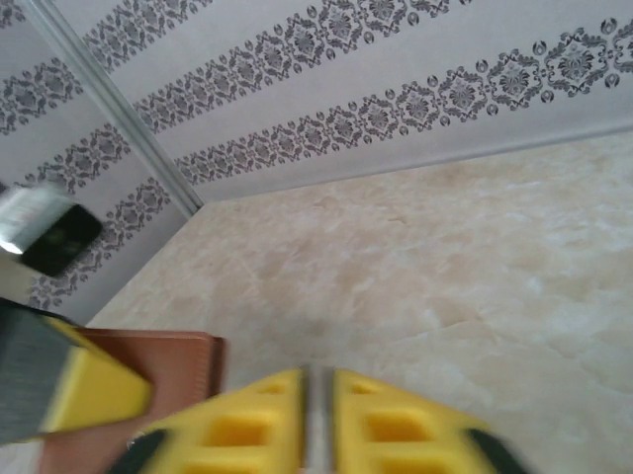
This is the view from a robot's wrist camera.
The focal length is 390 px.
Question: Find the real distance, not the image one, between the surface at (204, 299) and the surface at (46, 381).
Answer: Roughly 0.375 m.

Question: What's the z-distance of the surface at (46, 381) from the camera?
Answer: Roughly 0.164 m.

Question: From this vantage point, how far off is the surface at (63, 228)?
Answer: Roughly 0.209 m.

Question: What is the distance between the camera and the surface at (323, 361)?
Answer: Roughly 0.352 m.

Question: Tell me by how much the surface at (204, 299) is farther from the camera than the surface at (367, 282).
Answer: Roughly 0.131 m.

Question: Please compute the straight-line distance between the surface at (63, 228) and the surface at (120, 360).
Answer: Roughly 0.079 m.

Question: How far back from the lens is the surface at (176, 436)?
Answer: Roughly 0.062 m.

